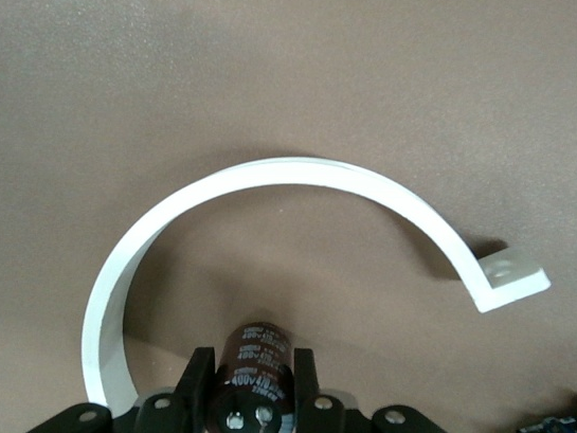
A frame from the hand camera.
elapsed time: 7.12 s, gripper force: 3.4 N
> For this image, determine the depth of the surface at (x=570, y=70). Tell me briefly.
Estimated at 14.7cm.
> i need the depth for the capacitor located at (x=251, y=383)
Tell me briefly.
Estimated at 13.0cm.
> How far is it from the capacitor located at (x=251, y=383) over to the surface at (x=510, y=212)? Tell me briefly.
roughly 11.5cm
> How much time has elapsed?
7.12 s
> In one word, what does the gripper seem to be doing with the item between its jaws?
Holding
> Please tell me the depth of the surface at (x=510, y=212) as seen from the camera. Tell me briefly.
Approximately 15.8cm.
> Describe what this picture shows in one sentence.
A black gripper holds a dark brown cylindrical capacitor with white printing, in front of a curved white bracket-like part lying on a plain tan surface.
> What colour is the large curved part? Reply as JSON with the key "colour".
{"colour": "white"}
